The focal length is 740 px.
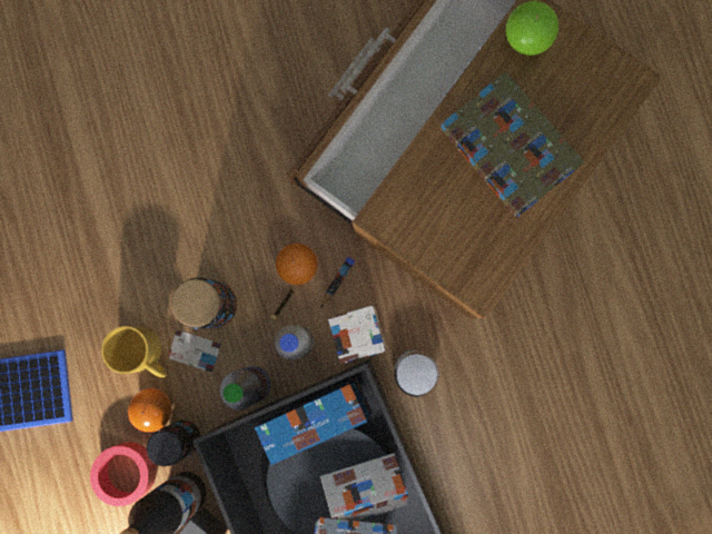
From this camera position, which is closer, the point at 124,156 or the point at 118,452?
the point at 118,452

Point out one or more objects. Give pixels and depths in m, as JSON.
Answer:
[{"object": "bottle", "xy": [245, 387], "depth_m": 1.187}, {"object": "jar", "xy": [172, 443], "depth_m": 1.222}, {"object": "box", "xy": [357, 334], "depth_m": 1.147}, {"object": "mug", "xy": [131, 350], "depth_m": 1.354}]

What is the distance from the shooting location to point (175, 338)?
4.446 feet

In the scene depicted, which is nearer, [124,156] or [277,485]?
[277,485]

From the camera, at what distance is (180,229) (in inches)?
53.96

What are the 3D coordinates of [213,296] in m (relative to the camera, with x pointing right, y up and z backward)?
(-0.234, -0.048, -1.220)

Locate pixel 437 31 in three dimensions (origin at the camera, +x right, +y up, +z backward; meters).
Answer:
(0.140, 0.402, -1.270)

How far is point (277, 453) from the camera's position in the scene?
117.2 centimetres

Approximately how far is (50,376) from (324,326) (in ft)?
1.66

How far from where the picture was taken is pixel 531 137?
112.3 cm

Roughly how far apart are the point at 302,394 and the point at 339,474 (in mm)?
144

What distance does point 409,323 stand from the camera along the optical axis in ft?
4.39

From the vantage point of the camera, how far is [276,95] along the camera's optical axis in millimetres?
1381

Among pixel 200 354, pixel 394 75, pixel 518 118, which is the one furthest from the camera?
pixel 200 354

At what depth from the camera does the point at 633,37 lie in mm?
1357

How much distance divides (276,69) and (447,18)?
1.085 ft

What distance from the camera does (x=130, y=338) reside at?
135.6 centimetres

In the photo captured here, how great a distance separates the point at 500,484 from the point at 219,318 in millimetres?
569
